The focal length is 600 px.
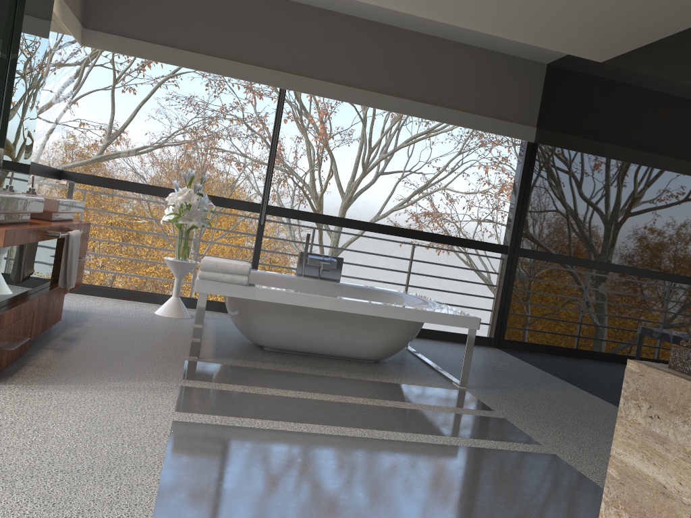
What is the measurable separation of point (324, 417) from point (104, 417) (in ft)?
3.44

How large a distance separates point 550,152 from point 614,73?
994mm

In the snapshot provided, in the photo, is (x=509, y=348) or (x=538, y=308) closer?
(x=538, y=308)

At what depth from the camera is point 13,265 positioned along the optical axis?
3.01 metres

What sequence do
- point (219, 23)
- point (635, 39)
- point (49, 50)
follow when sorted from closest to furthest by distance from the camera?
point (635, 39) < point (219, 23) < point (49, 50)

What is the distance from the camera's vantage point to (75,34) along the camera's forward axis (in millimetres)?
4988

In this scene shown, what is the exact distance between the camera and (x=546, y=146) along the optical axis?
5949 millimetres

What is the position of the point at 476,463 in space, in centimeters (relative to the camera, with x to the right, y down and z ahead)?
(60, 96, 272)

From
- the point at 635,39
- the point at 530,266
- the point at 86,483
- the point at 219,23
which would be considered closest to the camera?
the point at 86,483

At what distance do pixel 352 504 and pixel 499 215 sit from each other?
6.78 metres

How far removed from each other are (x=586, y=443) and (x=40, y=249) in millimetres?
3278

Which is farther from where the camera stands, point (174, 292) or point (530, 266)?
point (530, 266)

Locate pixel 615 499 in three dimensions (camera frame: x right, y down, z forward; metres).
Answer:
(0.81, 0.74, 1.79)

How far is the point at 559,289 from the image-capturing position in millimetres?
5355

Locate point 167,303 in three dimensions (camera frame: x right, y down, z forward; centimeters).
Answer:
(-151, 43, 509)

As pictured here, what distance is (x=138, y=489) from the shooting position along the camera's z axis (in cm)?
196

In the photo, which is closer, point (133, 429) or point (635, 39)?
point (133, 429)

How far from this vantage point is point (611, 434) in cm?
361

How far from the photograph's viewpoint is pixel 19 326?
3.09 m

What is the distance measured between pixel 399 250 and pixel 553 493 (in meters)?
5.32

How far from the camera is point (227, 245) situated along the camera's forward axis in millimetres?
8876

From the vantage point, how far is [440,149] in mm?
8077

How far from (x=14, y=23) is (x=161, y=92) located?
380 centimetres
